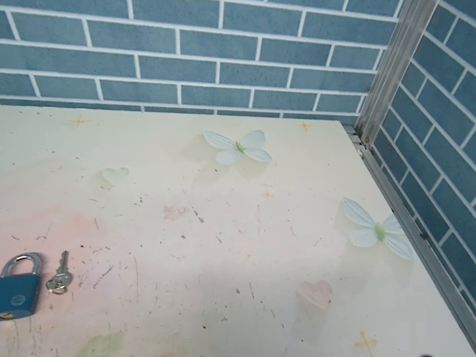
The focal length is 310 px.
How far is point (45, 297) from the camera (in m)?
0.30
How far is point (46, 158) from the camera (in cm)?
42.0
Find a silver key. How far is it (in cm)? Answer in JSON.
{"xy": [57, 286], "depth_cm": 30.4}
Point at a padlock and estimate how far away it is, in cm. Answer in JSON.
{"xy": [11, 297], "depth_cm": 28.0}
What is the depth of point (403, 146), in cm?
54.1
